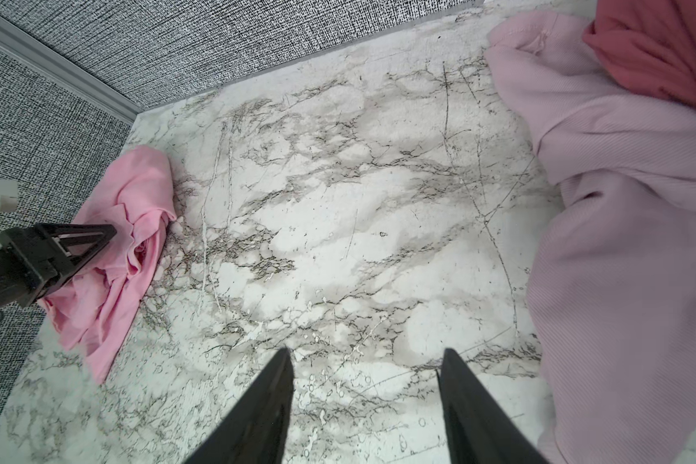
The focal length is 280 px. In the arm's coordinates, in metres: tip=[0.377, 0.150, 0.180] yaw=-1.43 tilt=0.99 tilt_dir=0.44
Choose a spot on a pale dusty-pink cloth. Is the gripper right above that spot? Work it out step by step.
Pale dusty-pink cloth: pixel (625, 248)
Going straight down, the gripper lands at: (444, 357)
Error right in the picture ≈ 0.124 m
Error up in the picture ≈ 0.056 m
Picture right, in the arm's axes = (cos(yaw), sin(yaw)) = (cos(-1.43), sin(-1.43)) = (0.140, -0.990)
Picture up, in the arm's axes = (-sin(yaw), cos(yaw)) = (0.990, 0.140)
Move = error right · picture right + error up · picture up = 0.124 · (0.140, -0.990) + 0.056 · (0.990, 0.140) = (0.073, -0.115) m
Goal = tip + move = (0.377, 0.150) + (0.073, -0.115) = (0.450, 0.035) m
Distance to move = √(0.073² + (-0.115)²) = 0.136 m
Lined up (within 0.02 m)? 0.136 ≥ 0.02, so no
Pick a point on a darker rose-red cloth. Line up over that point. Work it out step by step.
Darker rose-red cloth: pixel (668, 48)
Going straight down, the gripper lands at: (444, 357)
Error right in the picture ≈ 0.175 m
Error up in the picture ≈ 0.168 m
Picture right, in the arm's axes = (cos(yaw), sin(yaw)) = (cos(-1.43), sin(-1.43)) = (0.140, -0.990)
Picture up, in the arm's axes = (-sin(yaw), cos(yaw)) = (0.990, 0.140)
Move = error right · picture right + error up · picture up = 0.175 · (0.140, -0.990) + 0.168 · (0.990, 0.140) = (0.191, -0.150) m
Goal = tip + move = (0.377, 0.150) + (0.191, -0.150) = (0.568, 0.000) m
Distance to move = √(0.191² + (-0.150)²) = 0.243 m
Lined up already (within 0.02 m)? 0.243 ≥ 0.02, so no
